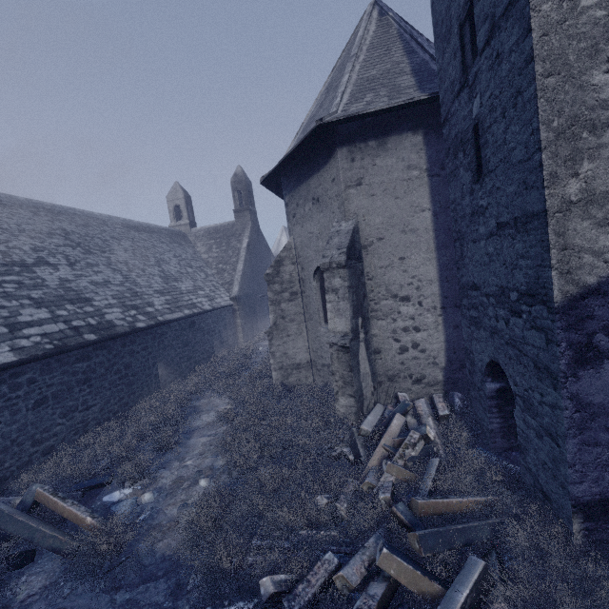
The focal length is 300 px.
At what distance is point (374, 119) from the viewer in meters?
7.30

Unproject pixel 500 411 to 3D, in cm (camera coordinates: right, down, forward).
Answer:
(366, 200, 568)

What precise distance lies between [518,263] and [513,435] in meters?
3.65

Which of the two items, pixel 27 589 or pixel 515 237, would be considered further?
pixel 27 589

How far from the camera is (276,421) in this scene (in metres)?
7.48

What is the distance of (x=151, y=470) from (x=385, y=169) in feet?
28.6

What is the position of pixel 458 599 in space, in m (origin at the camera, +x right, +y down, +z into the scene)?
(1.52, 2.91, 3.01)

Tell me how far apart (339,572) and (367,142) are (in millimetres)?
8065

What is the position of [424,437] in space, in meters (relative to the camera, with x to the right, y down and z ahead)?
(2.24, 2.47, 5.66)

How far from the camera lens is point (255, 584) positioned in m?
3.62

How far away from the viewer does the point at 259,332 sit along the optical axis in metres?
21.9

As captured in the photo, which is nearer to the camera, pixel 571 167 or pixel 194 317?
pixel 571 167

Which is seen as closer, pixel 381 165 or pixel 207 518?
pixel 207 518

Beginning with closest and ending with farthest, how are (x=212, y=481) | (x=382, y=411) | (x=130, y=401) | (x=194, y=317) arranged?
(x=212, y=481) < (x=382, y=411) < (x=130, y=401) < (x=194, y=317)

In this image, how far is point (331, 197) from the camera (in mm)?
8070

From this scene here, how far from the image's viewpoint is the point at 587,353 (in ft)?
10.8

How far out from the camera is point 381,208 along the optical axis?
7.50 meters

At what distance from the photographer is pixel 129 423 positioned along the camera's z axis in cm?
884

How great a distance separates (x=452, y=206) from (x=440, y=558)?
5.92 meters

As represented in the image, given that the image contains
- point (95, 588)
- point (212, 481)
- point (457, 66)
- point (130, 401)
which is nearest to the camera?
point (95, 588)

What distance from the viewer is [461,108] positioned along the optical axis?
5.23 metres

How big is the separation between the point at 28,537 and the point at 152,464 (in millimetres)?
2152

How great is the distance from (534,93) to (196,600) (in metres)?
7.00
